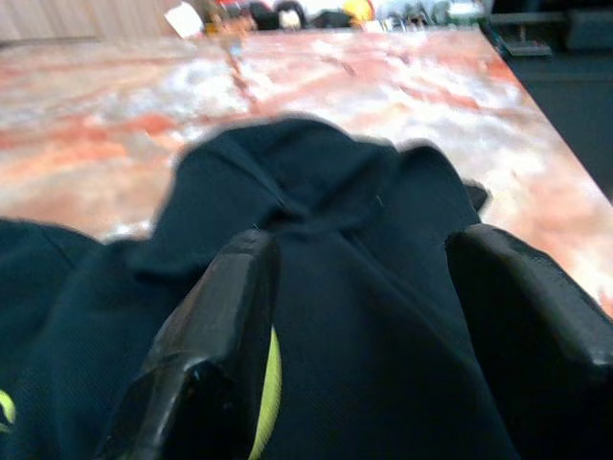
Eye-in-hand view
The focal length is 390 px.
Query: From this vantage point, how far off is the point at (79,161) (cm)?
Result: About 34.2 cm
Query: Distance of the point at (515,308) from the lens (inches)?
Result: About 2.7 in
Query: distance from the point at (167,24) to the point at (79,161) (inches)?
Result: About 31.0 in
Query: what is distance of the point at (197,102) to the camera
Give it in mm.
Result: About 436 mm
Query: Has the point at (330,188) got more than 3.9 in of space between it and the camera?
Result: Yes
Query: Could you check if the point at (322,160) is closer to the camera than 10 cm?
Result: No
